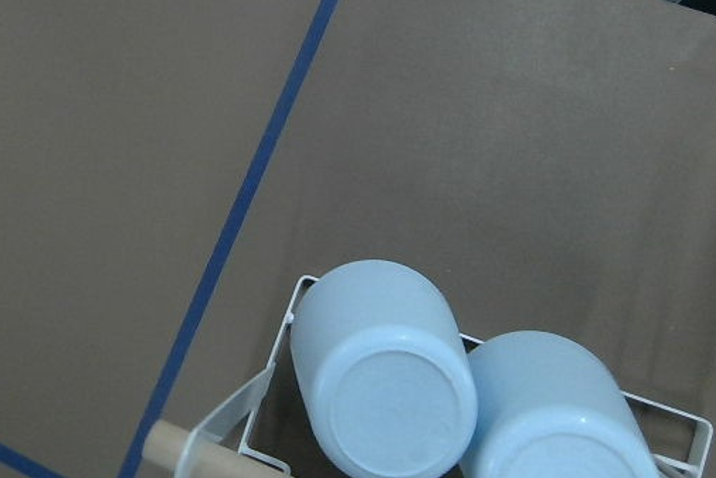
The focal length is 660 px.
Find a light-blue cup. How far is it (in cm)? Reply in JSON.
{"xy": [380, 358], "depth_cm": 22.2}
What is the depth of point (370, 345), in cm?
22.2
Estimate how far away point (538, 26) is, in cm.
39.0
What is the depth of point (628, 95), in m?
0.377
